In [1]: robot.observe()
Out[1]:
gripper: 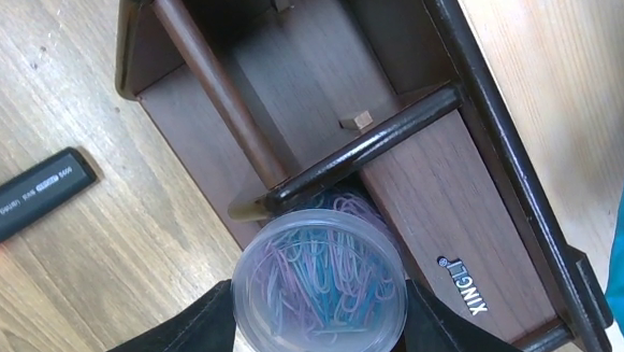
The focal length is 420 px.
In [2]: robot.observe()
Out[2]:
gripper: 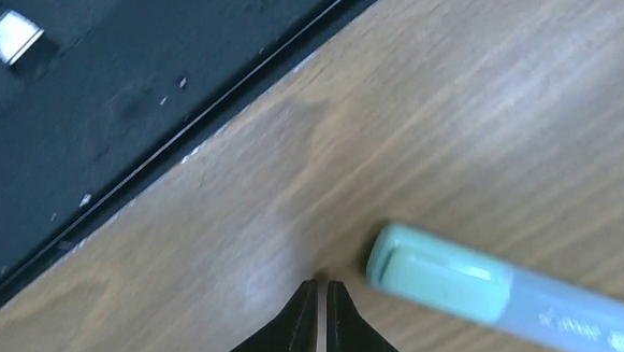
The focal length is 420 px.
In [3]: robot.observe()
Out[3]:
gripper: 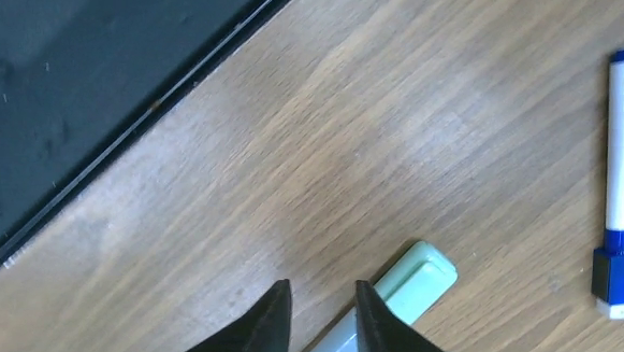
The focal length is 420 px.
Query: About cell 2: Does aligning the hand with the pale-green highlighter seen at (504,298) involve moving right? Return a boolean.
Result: True
